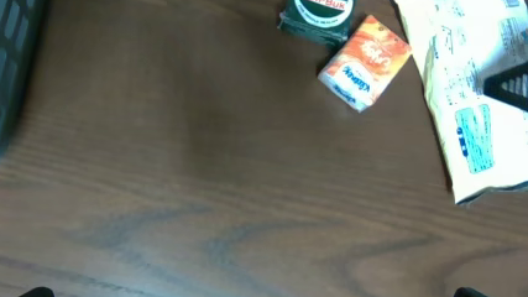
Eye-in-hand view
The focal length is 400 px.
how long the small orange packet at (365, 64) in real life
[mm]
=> Maybe 75 millimeters.
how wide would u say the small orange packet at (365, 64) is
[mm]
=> I'd say 52 millimeters.
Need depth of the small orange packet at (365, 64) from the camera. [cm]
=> Maybe 35.6 centimeters.
